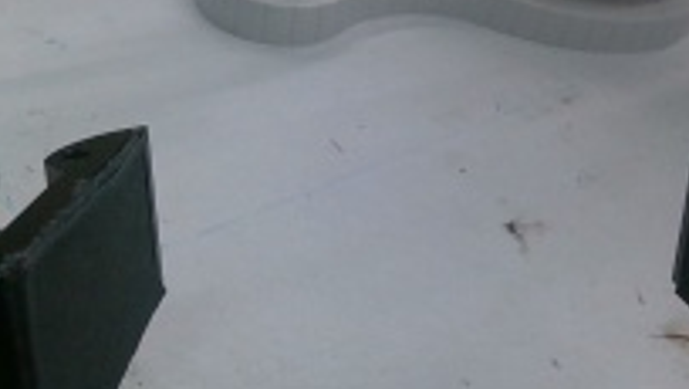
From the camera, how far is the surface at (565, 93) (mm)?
Looks like 267 mm.
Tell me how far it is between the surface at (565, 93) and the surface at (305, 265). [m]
0.135 m or so.
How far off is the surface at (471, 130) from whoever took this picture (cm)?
It's 23.9 cm away.
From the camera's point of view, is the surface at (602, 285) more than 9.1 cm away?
Yes.
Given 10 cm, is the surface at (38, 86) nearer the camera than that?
No.
